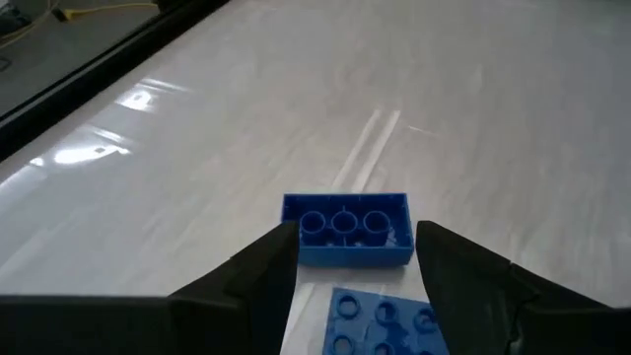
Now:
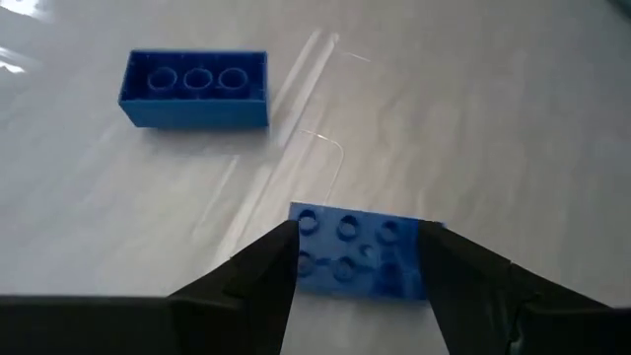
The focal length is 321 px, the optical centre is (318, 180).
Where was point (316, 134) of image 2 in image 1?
hidden
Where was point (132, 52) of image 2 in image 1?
[285, 196]
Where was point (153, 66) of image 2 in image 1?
[303, 209]
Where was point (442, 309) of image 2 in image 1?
on the gripper
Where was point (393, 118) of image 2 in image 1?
[535, 254]
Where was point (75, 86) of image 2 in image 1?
[225, 218]
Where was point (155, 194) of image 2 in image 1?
[301, 336]
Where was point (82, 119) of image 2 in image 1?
[232, 252]
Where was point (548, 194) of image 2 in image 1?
out of view
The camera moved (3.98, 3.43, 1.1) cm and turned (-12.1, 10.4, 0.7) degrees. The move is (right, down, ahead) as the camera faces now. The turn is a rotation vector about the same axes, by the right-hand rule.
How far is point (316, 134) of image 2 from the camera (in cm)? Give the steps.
In image 1: hidden, so can't triangulate
Estimated depth ≈ 16.9 cm
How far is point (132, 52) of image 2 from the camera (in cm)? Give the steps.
In image 1: (285, 196)
Lens distortion: small
With the camera's turn undone = (285, 196) rotated by (12.1, -10.4, -0.7) degrees = (223, 128)
Shift in x = 223 − 132 = 91 px
Pixels from centre = 223 − 318 = -95 px
Depth = (focal length × move right − pixels from centre × move ahead) ÷ shift = (321 × 3.98 − (-95) × 1.1) ÷ 91 = (1277.58 − (-104.5)) ÷ 91 = 1382.08 ÷ 91 = 15.2 cm
